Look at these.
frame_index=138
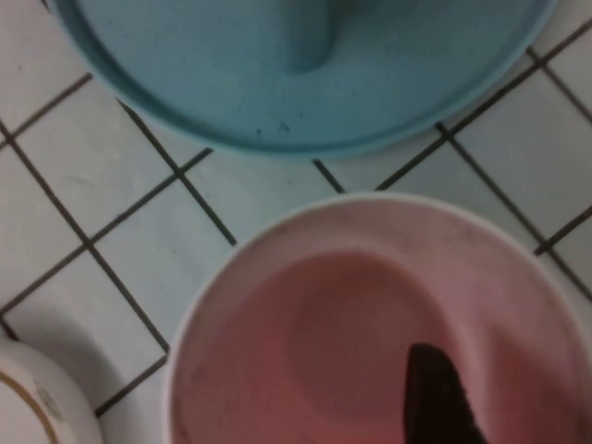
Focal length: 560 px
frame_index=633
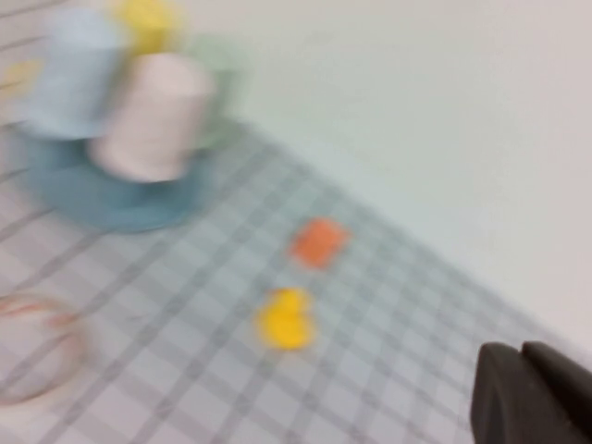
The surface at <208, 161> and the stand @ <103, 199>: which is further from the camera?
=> surface at <208, 161>
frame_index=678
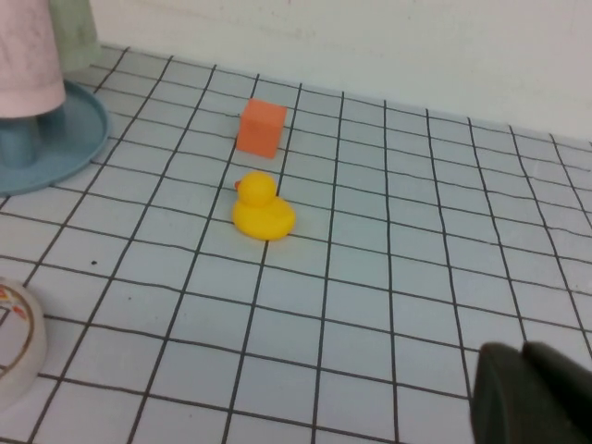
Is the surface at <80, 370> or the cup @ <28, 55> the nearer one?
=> surface at <80, 370>
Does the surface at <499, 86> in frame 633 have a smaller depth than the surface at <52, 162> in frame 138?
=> No.
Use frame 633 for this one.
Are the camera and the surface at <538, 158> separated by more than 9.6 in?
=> Yes.
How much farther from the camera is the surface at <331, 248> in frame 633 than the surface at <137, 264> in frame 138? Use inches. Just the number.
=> 12.1
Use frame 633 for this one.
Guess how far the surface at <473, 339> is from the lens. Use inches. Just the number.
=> 22.9
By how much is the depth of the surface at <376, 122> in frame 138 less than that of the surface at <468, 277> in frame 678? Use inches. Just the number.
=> 7.8
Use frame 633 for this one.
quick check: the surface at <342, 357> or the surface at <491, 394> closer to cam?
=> surface at <491, 394>
